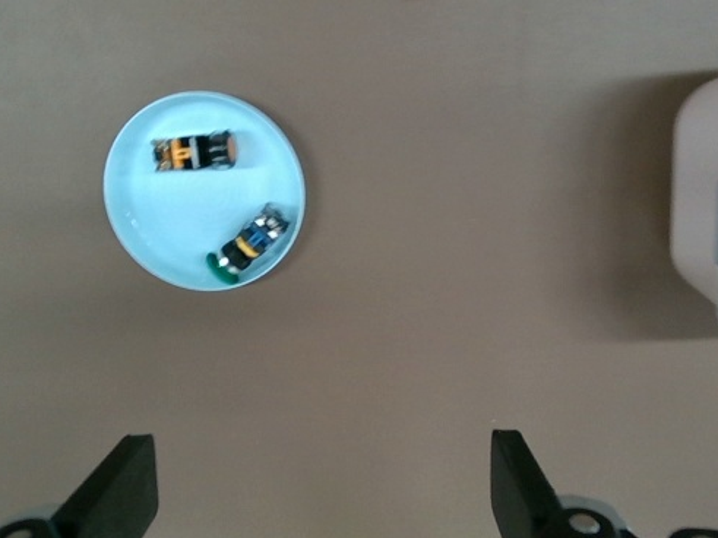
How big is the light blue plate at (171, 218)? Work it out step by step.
Physical span ≈ 18.6 cm
Opposite edges: (104, 191), (304, 191)
Span in the image = 304 - 104 = 200 px
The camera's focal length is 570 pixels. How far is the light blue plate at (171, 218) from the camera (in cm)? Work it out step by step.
Distance from the camera = focal length · physical span / span in the image = 570 · 18.6 / 200 = 53.0 cm
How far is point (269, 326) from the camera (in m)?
0.57
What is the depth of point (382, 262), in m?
0.55
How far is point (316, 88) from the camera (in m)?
0.51
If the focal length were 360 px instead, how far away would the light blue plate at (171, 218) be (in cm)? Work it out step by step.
Distance from the camera = focal length · physical span / span in the image = 360 · 18.6 / 200 = 33.5 cm
